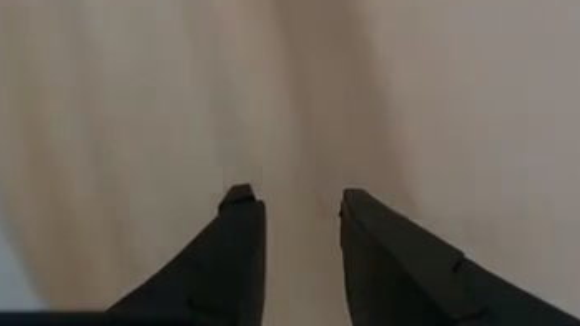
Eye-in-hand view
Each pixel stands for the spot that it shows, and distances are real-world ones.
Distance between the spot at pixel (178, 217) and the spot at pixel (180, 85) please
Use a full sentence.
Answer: Measured in 3D, the distance from the spot at pixel (178, 217) to the spot at pixel (180, 85) is 4.1 cm.
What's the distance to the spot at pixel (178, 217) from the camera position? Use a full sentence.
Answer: Relative to the camera, the spot at pixel (178, 217) sits at a depth of 16.5 cm.
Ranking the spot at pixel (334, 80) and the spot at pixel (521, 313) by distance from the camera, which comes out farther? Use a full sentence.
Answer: In terms of distance to the camera, between the spot at pixel (334, 80) and the spot at pixel (521, 313) the larger belongs to the spot at pixel (334, 80).
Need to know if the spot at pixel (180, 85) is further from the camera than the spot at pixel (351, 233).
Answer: Yes
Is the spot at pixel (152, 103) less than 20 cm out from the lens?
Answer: Yes
